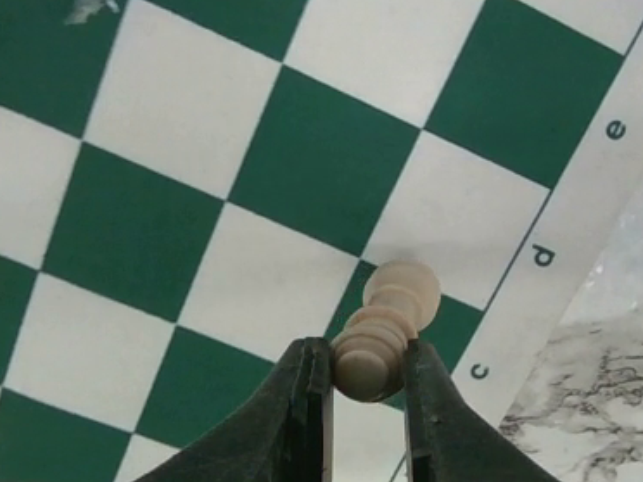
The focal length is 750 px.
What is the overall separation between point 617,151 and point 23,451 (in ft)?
0.596

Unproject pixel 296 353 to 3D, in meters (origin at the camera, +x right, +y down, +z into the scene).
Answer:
(-0.004, 0.020, 0.134)

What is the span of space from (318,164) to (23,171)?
0.236 ft

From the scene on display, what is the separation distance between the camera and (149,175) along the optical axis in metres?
0.190

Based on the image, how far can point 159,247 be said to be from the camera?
19.6 cm

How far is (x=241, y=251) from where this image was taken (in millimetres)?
196

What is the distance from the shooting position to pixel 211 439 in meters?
0.096

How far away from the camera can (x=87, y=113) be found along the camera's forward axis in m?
0.186

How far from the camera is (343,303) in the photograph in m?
0.200

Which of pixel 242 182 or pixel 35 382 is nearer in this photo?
pixel 242 182

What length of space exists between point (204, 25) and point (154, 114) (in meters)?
0.025

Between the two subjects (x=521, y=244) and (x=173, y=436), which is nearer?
(x=521, y=244)

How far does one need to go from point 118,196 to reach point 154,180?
0.010 m

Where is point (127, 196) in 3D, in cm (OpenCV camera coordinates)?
(-4.8, -1.1, 19.2)

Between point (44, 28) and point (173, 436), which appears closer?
point (44, 28)

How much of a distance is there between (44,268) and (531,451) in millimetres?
144

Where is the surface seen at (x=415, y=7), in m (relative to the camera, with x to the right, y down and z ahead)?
(0.022, -0.054, 0.174)

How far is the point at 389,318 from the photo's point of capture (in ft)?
0.498

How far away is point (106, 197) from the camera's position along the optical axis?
192mm

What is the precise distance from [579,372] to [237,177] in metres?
0.109

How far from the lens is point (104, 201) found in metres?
0.193
